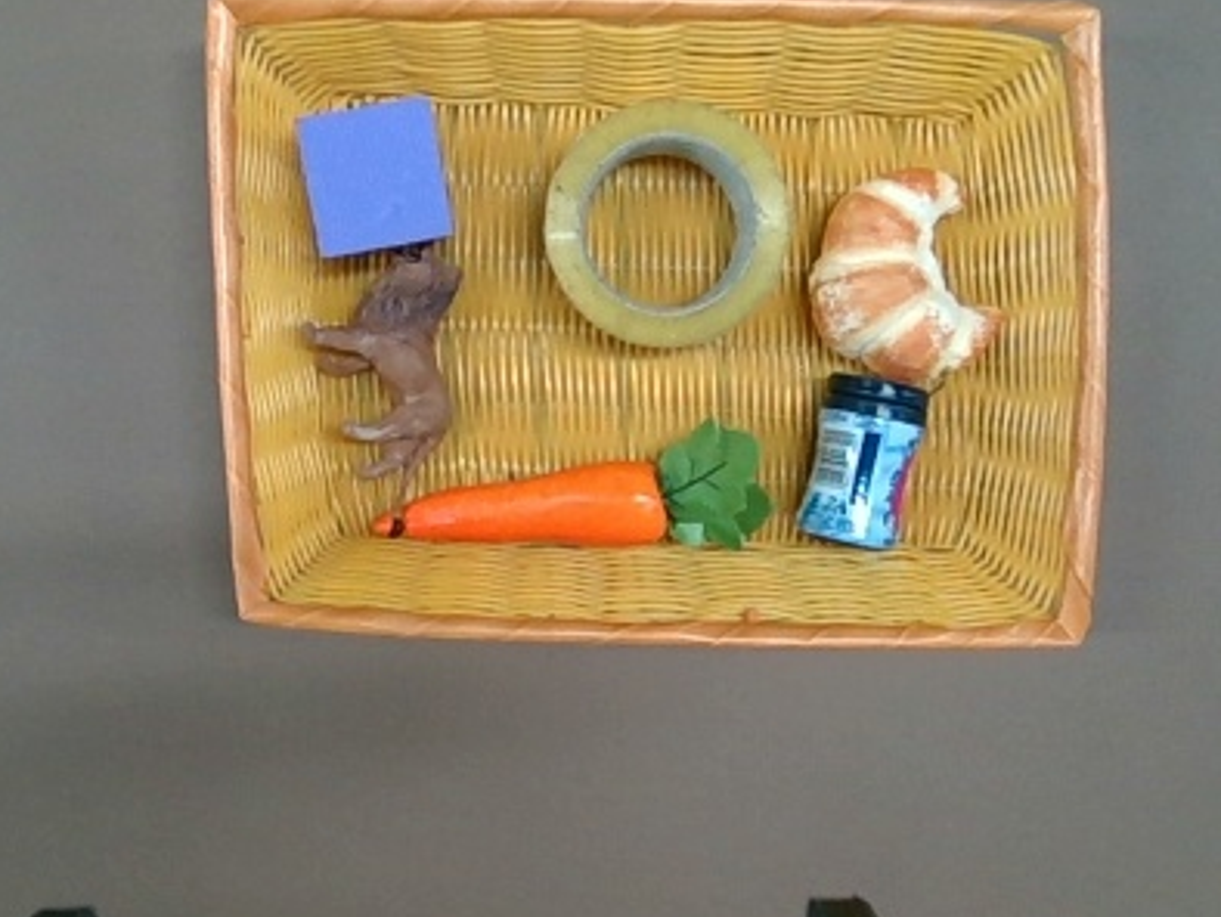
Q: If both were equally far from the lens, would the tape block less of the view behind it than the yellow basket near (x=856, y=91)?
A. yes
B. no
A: A. yes
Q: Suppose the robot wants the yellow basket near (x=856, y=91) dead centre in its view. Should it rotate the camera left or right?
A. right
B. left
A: A. right
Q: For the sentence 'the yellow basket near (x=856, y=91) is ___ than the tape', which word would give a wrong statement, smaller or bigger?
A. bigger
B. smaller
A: B. smaller
